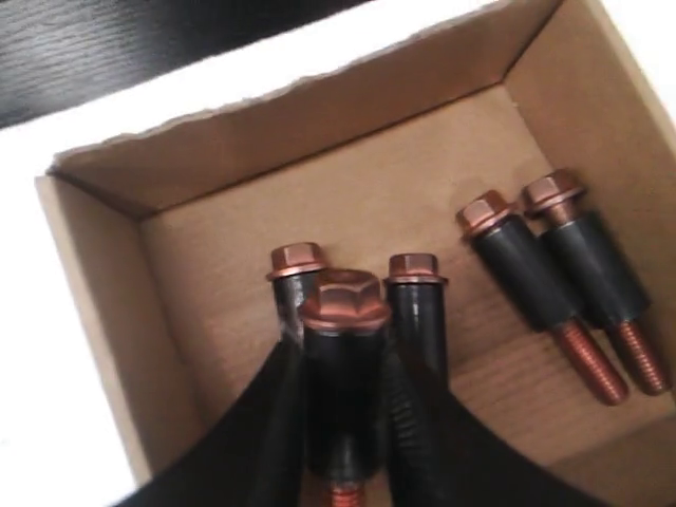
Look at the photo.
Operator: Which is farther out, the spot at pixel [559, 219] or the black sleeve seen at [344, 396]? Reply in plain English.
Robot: Of the spot at pixel [559, 219] and the black sleeve seen at [344, 396], the more distant from the viewpoint is the spot at pixel [559, 219].
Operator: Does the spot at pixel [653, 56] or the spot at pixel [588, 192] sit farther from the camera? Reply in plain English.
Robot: Between the spot at pixel [653, 56] and the spot at pixel [588, 192], the greater distance from the camera belongs to the spot at pixel [653, 56].
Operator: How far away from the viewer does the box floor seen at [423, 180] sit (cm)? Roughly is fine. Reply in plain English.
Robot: The camera sees the box floor seen at [423, 180] at a depth of 18 cm.
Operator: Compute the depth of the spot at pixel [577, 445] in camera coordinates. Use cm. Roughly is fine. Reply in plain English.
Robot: The estimated depth of the spot at pixel [577, 445] from the camera is 16 cm.
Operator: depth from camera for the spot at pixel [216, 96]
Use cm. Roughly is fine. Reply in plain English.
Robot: The distance between the lens and the spot at pixel [216, 96] is 18 cm.
